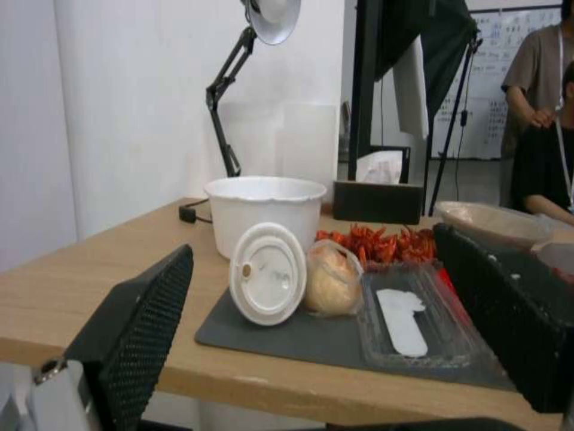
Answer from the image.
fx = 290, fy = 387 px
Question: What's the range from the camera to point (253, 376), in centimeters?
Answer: 26.6 centimeters, roughly.

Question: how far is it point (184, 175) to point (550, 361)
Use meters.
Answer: I'd say 0.967 meters.

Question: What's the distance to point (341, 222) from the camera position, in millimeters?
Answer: Estimated at 758 millimeters.

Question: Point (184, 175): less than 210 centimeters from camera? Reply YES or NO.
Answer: YES.

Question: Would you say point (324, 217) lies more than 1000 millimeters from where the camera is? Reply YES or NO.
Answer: NO.

